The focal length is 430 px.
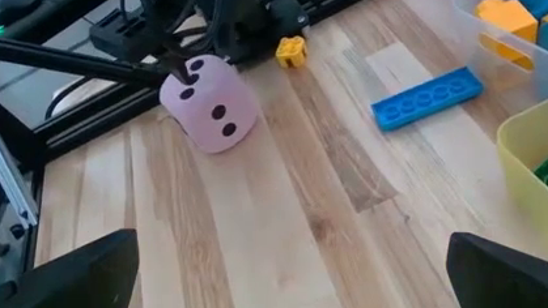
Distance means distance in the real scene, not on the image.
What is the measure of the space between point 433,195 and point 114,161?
39.0 centimetres

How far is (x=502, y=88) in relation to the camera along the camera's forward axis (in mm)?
396

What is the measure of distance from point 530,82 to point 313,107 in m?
0.206

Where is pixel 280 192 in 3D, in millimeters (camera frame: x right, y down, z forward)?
(6, 39, 422)

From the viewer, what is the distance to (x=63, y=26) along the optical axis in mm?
815

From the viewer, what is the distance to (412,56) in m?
0.472

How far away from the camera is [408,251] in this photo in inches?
13.44

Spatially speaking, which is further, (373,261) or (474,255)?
(373,261)

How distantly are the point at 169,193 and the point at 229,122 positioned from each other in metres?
0.108

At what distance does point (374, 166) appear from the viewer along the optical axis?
1.321 ft

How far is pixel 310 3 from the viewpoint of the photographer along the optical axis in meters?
0.568

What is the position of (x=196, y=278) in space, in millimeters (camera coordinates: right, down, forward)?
(-73, 118, 394)

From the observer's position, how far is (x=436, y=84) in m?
0.424

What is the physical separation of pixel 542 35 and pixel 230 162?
306 millimetres

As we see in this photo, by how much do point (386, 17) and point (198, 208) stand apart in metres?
0.321

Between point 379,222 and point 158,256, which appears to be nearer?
point 379,222

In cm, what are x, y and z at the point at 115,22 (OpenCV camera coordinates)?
(-12.7, -10.5, 34.1)

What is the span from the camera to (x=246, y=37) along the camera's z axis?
1.842ft

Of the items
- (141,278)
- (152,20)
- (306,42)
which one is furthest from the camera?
(306,42)

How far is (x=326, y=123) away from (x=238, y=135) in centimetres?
9.6

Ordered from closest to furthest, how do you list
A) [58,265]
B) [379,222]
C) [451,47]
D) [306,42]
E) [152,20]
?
[58,265] → [152,20] → [379,222] → [451,47] → [306,42]

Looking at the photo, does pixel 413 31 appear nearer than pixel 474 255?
No

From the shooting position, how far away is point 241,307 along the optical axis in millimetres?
361
